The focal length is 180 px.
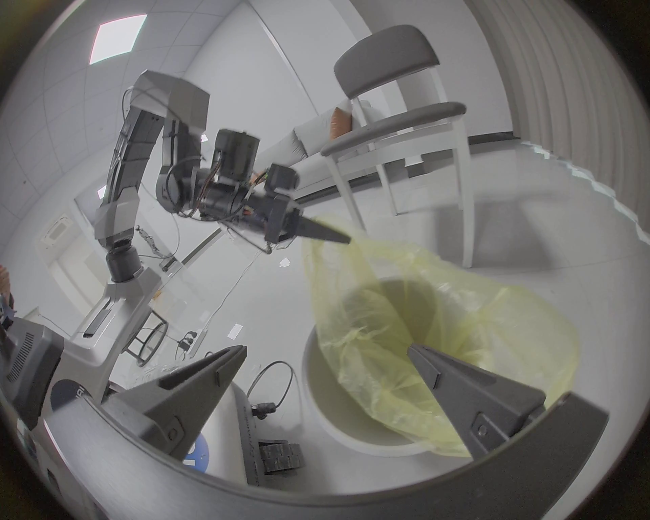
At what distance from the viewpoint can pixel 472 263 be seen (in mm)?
452

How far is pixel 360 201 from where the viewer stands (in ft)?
4.075

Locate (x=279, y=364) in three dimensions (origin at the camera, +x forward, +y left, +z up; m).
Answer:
(0.498, 0.142, -0.331)

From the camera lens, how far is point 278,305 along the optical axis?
28.98 inches

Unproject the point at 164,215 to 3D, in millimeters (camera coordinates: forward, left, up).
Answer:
(2546, 3023, 844)

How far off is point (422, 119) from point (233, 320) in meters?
1.025

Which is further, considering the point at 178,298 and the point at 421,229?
the point at 178,298

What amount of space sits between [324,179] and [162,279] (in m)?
4.339

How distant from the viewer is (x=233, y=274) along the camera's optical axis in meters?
1.271

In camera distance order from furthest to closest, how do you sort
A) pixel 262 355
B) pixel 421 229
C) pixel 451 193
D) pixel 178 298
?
pixel 178 298, pixel 451 193, pixel 421 229, pixel 262 355

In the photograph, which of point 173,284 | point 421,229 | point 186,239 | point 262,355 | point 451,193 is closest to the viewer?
point 262,355

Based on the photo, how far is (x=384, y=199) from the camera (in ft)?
3.571

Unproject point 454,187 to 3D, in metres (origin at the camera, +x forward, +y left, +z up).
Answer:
(0.819, -0.748, 0.415)

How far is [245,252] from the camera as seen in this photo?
151.5 centimetres

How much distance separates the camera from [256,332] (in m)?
0.663

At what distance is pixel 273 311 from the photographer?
72.0 cm

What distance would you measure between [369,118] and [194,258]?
349.0 centimetres

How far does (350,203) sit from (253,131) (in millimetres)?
2571

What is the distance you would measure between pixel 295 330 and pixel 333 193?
147.7 centimetres

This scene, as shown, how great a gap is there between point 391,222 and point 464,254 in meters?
0.449

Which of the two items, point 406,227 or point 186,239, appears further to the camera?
point 186,239

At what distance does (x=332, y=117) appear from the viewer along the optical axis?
3.289 feet

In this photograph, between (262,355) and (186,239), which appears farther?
(186,239)
